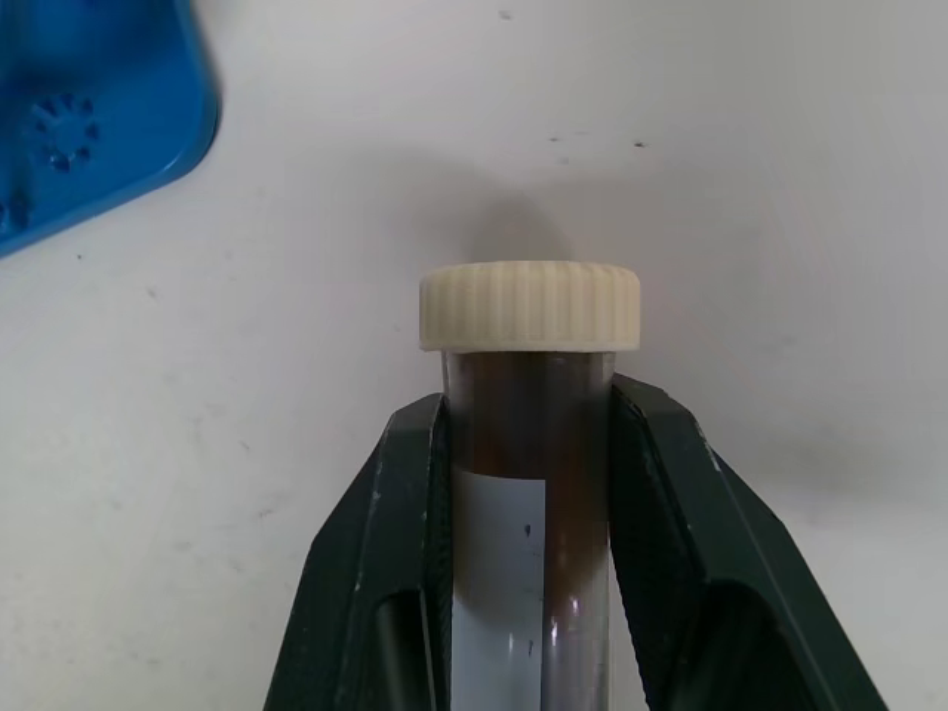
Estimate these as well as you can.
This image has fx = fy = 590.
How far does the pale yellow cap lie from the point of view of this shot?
around 79 mm
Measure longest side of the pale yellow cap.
around 31 mm
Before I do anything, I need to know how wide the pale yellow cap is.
around 12 mm
